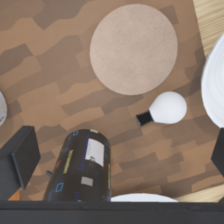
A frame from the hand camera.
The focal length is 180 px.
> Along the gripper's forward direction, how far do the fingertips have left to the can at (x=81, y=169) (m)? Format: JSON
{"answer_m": 0.040}
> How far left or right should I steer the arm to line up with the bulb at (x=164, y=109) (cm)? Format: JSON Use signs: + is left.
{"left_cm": -4.8}
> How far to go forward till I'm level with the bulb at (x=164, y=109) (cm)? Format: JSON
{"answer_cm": 8.4}
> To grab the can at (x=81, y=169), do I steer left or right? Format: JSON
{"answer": "left"}
